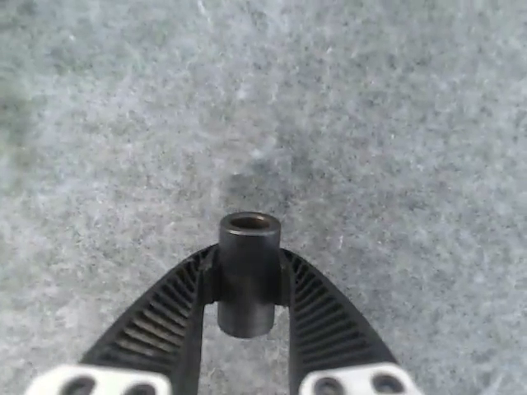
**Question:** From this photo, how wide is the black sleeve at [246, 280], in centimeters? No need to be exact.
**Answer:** approximately 2cm

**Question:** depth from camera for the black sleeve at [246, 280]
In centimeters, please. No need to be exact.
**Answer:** approximately 11cm

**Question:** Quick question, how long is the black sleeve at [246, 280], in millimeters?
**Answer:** approximately 40mm

